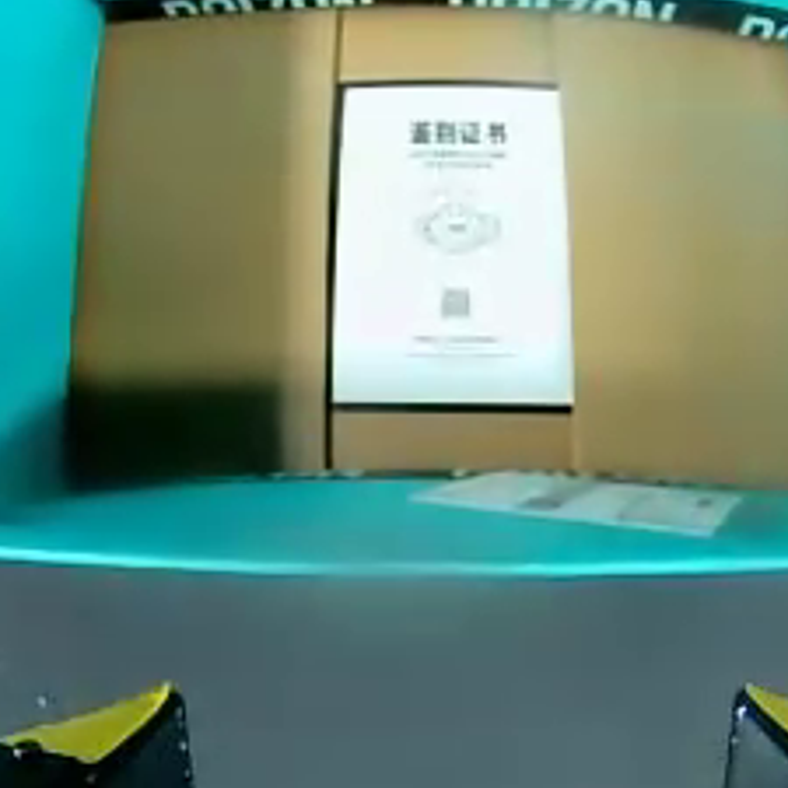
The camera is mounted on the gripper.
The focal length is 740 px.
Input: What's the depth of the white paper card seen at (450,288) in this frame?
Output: 34.5 cm
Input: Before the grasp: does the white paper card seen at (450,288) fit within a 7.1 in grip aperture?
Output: yes
